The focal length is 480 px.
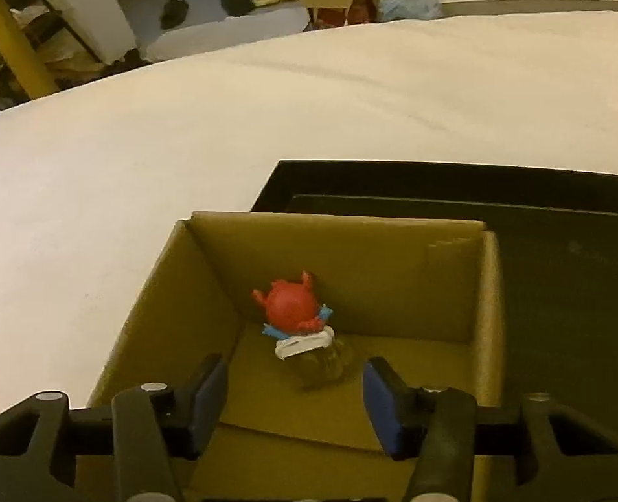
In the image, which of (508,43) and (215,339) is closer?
(215,339)

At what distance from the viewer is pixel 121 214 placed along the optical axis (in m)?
0.43

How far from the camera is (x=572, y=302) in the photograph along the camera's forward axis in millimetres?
264

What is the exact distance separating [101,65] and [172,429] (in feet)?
6.16

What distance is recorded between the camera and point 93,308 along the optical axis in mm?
364

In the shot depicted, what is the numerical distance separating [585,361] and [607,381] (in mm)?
18

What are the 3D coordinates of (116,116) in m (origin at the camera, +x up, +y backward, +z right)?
(0.168, -0.556, -0.240)

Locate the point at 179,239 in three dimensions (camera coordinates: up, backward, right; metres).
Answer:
(0.006, -0.240, -0.066)

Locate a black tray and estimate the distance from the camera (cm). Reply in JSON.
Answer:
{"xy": [604, 276], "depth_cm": 26.6}

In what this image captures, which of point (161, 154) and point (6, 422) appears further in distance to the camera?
point (161, 154)

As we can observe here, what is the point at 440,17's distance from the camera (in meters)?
1.24

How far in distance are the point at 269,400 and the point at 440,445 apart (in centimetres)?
20.6

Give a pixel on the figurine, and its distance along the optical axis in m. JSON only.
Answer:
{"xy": [300, 327], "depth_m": 0.241}

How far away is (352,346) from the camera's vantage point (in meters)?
0.27

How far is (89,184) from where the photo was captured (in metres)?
0.48

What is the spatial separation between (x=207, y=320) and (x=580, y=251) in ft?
0.78

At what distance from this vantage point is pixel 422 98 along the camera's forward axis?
419 mm

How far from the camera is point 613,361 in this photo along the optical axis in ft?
0.76

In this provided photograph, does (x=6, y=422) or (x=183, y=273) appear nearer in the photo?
(x=6, y=422)
